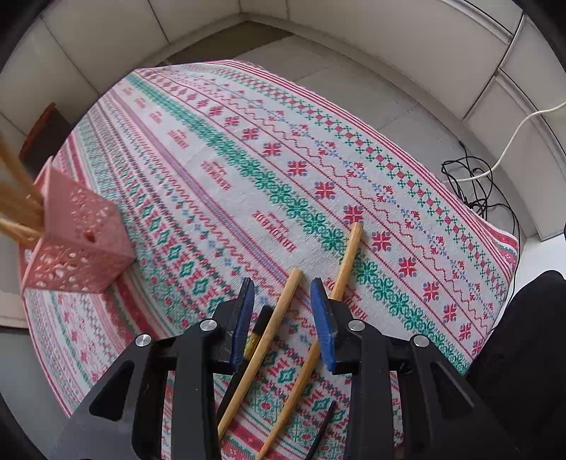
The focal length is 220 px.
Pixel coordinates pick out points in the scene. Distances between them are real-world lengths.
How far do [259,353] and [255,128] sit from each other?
0.184 metres

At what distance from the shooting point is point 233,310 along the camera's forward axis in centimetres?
8.9

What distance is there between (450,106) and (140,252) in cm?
69.9

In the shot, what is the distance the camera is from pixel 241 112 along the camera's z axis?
19.2 cm

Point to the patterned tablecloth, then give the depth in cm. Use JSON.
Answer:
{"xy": [219, 149], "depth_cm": 18.1}

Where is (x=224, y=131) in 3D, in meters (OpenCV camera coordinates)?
(-0.056, -0.095, 0.187)

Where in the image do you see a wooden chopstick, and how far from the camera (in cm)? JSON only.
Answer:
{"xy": [269, 333], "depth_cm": 13.3}

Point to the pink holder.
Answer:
(81, 244)

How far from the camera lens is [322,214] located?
157 millimetres

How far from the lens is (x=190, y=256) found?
15.6 centimetres

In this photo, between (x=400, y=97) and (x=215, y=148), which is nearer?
(x=215, y=148)

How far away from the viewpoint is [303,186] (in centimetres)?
16.4

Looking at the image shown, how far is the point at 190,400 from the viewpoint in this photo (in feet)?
0.139

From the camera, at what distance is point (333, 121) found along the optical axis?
7.00 inches

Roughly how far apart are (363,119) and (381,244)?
475mm

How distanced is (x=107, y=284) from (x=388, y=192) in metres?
0.262

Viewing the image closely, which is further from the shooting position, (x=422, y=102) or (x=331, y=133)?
(x=422, y=102)

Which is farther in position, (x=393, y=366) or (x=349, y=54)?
(x=349, y=54)

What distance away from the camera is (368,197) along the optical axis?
15.6cm

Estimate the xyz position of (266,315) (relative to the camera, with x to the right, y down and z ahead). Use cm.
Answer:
(-1.1, 5.6, 13.9)
